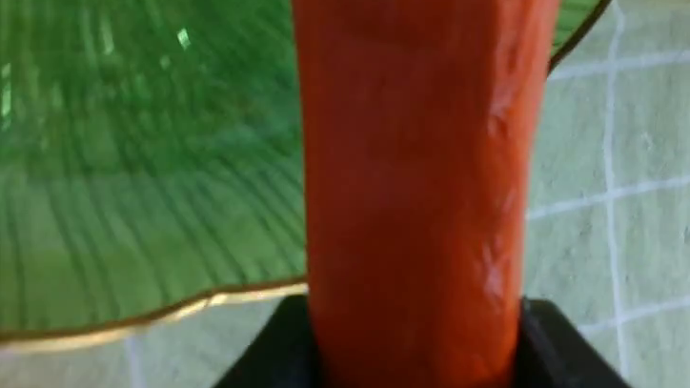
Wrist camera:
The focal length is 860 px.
> Tell me by how much point 246,77 is farther from the camera than point 517,189.
129mm
> Let me check the distance from point 471,331 to point 439,6.
35mm
> Camera distance of point 59,265?
187mm
